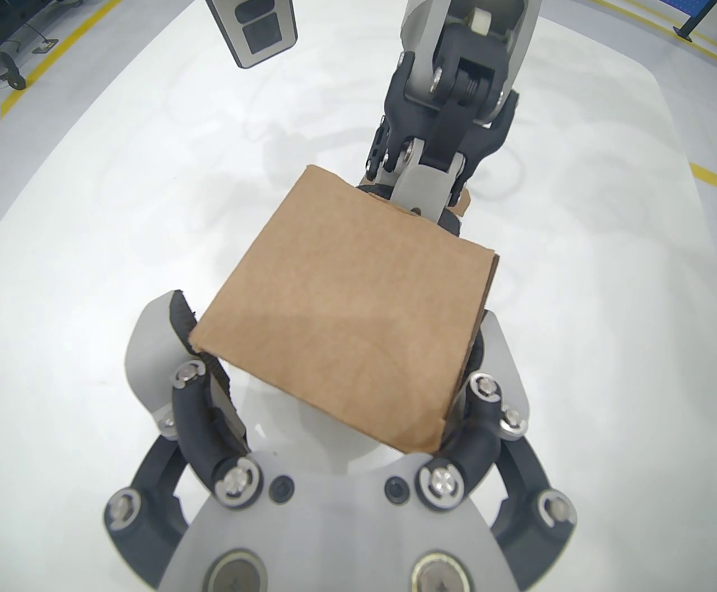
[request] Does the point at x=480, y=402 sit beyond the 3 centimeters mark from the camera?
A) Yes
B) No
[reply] A) Yes
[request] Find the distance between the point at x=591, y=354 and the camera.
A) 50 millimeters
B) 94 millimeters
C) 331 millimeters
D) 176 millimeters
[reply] D) 176 millimeters
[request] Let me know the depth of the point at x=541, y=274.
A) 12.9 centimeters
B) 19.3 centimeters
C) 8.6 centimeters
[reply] B) 19.3 centimeters
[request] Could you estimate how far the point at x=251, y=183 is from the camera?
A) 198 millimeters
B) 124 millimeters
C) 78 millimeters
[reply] A) 198 millimeters
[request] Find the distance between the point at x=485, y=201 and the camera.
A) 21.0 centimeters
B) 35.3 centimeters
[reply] A) 21.0 centimeters
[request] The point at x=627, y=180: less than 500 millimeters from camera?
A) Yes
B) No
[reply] A) Yes
